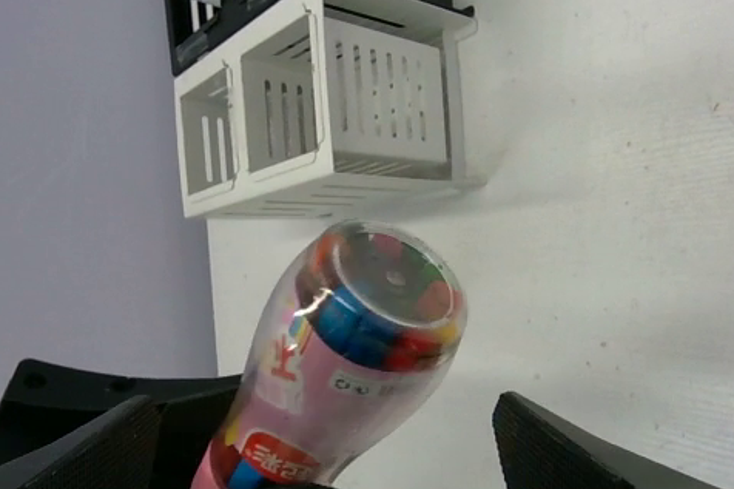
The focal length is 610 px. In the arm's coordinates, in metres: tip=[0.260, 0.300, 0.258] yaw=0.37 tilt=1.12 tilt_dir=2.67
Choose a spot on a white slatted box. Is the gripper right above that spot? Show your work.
White slatted box: at (327, 91)
Going straight down, the gripper lands at: (325, 397)
Error right in the image ~ -0.152 m
Error up in the image ~ 0.115 m
Image right, in the arm's axes = (cos(yaw), sin(yaw)) = (cos(0.37), sin(0.37)) = (0.932, 0.362)
Image up, in the arm's axes = (-sin(yaw), cos(yaw)) = (-0.362, 0.932)
Move = error right * image right + error up * image up = -0.152 * (0.932, 0.362) + 0.115 * (-0.362, 0.932) = (-0.183, 0.052) m
New position = tip + move = (0.260, 0.300) + (-0.183, 0.052) = (0.077, 0.352) m
Length of the move = sqrt((-0.183)**2 + 0.052**2) = 0.190 m
Lined up (within 0.02 m)? 0.190 >= 0.02, so no
